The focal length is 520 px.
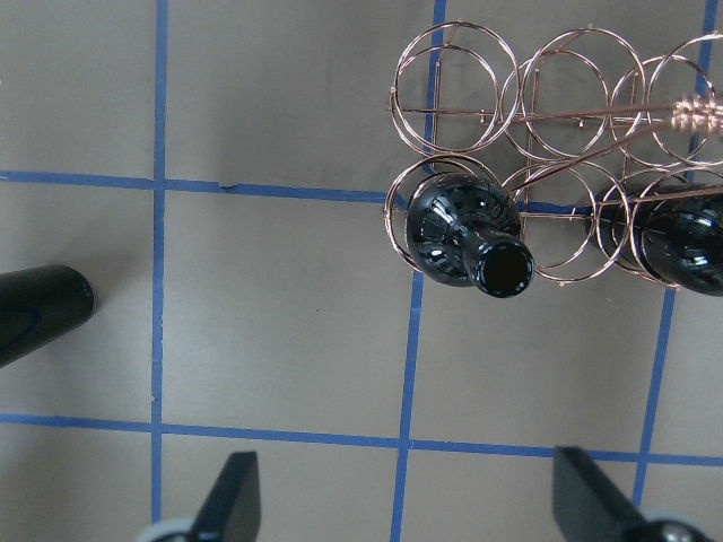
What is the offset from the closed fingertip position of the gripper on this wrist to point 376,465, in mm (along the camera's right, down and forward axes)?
(1, 131, 355)

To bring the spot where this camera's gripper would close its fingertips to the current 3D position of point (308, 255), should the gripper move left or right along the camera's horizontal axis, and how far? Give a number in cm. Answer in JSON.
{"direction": "left", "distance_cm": 6.2}

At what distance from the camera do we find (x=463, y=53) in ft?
1.482

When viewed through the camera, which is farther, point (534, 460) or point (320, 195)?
point (534, 460)

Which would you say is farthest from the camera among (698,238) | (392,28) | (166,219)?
(166,219)

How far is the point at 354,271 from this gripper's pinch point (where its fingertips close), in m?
0.330

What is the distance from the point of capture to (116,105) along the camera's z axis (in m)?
0.463

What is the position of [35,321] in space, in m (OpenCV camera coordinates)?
(-0.249, 0.037, 0.399)

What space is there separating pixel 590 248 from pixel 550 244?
1.37 inches

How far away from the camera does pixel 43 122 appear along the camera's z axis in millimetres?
466

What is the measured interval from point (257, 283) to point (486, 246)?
0.305 meters

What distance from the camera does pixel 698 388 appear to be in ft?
1.643

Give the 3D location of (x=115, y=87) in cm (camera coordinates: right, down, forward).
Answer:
(-21.7, -16.4, 46.1)

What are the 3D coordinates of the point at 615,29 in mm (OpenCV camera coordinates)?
(215, -208, 447)

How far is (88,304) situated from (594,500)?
1.550ft

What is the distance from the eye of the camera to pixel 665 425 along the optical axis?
50.7cm

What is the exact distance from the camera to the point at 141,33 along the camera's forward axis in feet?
1.485

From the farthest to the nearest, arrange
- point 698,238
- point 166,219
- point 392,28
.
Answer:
point 166,219 > point 392,28 > point 698,238

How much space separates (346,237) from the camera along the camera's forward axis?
480 mm

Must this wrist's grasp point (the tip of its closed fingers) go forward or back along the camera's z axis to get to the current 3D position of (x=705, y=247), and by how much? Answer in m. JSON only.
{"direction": "forward", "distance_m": 0.138}

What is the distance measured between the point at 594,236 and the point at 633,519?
0.383m

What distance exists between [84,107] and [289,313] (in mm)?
258

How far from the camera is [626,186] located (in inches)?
17.02

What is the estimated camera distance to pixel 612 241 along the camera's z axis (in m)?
0.416

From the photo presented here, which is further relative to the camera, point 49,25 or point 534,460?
point 534,460

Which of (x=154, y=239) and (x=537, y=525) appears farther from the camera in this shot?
(x=537, y=525)

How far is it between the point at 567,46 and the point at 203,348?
1.389ft
